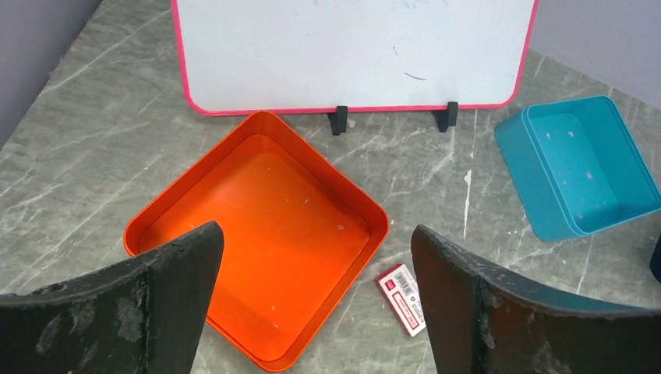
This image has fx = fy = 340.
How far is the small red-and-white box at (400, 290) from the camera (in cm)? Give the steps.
True size ≈ 7.2 cm
Opposite edges: (388, 270), (423, 328)
Size in pixels = √((423 - 388)² + (328 - 270)²) = 68 px
Depth = focal length × true size / size in pixels = 340 × 7.2 / 68 = 36.0 cm
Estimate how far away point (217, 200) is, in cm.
35.7
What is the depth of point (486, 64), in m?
0.424
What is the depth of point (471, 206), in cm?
44.7
